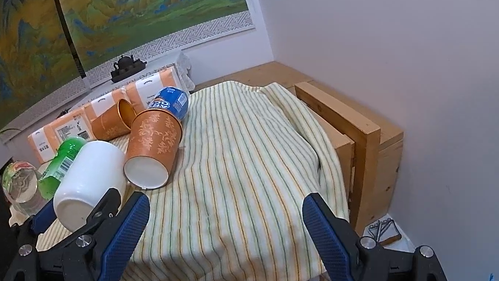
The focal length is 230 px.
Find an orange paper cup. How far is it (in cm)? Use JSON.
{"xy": [155, 137], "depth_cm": 25.9}
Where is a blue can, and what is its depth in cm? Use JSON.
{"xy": [171, 99], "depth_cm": 36.7}
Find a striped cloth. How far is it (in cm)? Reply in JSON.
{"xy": [224, 227], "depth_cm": 17.5}
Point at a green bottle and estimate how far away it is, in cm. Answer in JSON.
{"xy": [55, 172], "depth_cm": 25.4}
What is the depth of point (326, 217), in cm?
8.3
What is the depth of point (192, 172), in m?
0.251
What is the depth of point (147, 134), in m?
0.259
